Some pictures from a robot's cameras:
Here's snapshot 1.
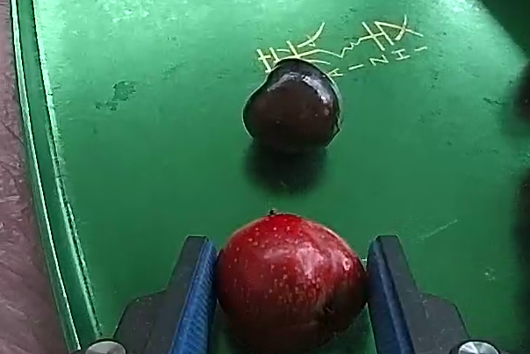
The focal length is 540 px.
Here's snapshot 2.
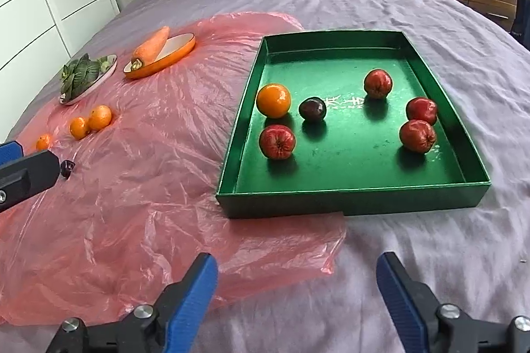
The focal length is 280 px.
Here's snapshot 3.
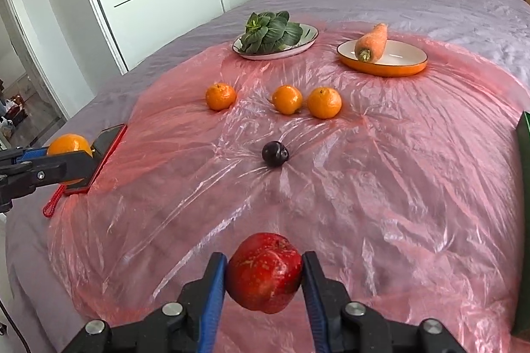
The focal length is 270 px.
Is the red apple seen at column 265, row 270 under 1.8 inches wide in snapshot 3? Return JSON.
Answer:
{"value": true}
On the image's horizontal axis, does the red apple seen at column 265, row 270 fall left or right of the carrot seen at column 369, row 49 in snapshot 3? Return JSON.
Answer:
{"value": "left"}
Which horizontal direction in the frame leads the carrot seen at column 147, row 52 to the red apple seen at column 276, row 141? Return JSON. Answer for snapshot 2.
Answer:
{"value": "right"}
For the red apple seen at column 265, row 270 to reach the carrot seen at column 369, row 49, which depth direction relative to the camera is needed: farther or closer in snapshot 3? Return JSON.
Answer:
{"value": "farther"}
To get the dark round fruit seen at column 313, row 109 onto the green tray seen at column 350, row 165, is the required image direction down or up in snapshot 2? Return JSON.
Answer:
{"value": "down"}
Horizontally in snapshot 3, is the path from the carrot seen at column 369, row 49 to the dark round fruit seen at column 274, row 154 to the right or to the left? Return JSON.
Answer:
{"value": "left"}
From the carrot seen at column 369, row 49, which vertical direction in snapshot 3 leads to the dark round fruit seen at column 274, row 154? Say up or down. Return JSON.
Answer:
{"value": "down"}
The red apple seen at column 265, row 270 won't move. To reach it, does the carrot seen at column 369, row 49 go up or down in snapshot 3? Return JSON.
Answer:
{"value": "down"}
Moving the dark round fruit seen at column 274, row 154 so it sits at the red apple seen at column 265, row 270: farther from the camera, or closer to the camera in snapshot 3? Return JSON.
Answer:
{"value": "closer"}
